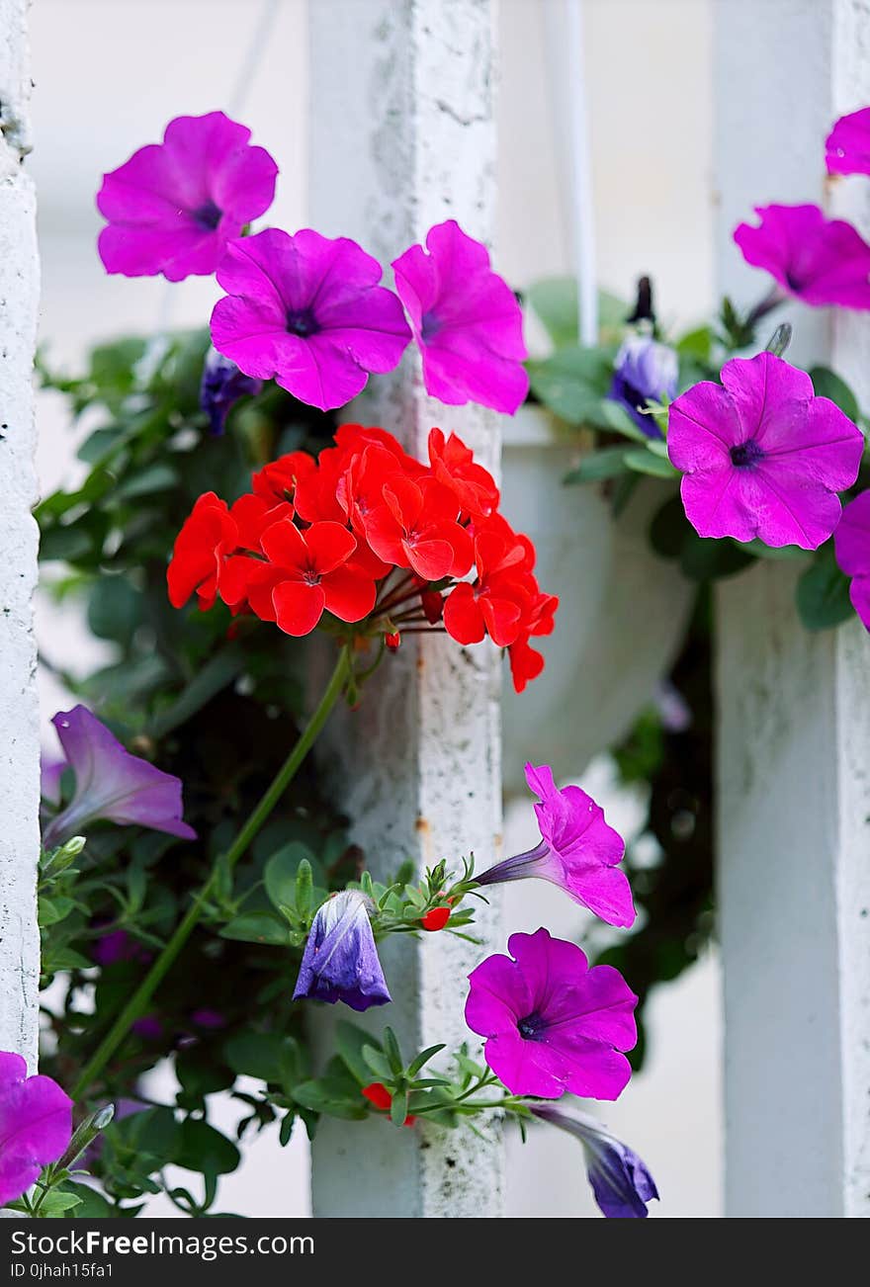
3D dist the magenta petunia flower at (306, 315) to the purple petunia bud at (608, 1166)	289 millimeters
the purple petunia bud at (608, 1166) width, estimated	17 millimeters
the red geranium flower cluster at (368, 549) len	107 millimeters
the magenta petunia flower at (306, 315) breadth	64 millimeters
